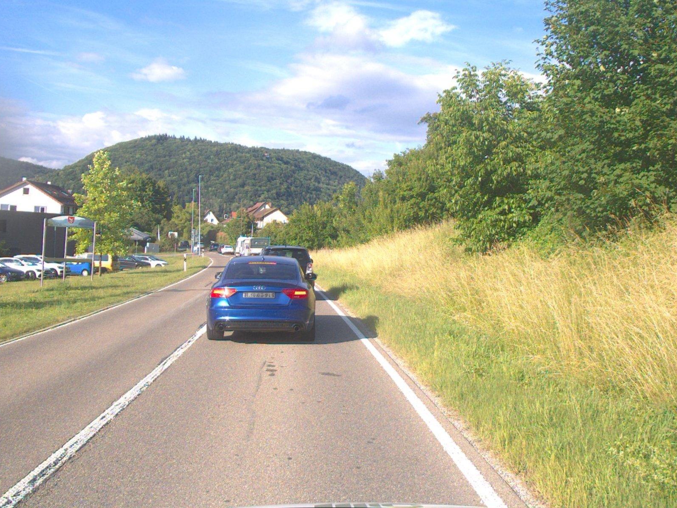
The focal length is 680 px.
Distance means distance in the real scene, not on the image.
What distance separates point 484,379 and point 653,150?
1043 centimetres

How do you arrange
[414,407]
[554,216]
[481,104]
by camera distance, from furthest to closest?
[481,104], [554,216], [414,407]

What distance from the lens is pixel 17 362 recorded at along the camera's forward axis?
9005 mm

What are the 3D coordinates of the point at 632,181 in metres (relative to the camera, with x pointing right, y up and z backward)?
(5.88, 1.37, -13.70)

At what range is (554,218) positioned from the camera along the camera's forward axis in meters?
18.7

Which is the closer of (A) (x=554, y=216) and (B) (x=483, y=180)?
(A) (x=554, y=216)

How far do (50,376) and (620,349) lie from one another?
21.1ft

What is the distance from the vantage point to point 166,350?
10.1 m

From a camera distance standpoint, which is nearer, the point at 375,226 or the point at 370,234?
the point at 375,226

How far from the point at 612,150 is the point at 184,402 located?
46.0 ft

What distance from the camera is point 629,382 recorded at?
700 centimetres

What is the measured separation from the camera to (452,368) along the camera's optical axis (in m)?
8.10

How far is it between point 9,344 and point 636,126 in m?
12.5

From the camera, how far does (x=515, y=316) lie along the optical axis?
10.8 m

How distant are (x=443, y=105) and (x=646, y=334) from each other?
15975 mm

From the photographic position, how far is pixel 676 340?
675cm

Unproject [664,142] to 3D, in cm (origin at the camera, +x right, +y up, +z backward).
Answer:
(648, 211, -1362)

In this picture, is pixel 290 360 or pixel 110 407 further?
pixel 290 360

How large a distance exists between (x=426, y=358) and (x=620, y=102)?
33.6 ft

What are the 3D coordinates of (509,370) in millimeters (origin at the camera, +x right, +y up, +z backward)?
(1968, -1273, -7893)

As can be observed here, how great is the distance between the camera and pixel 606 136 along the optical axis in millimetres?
15329

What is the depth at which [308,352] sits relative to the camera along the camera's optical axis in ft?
33.4

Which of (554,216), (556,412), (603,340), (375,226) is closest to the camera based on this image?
(556,412)
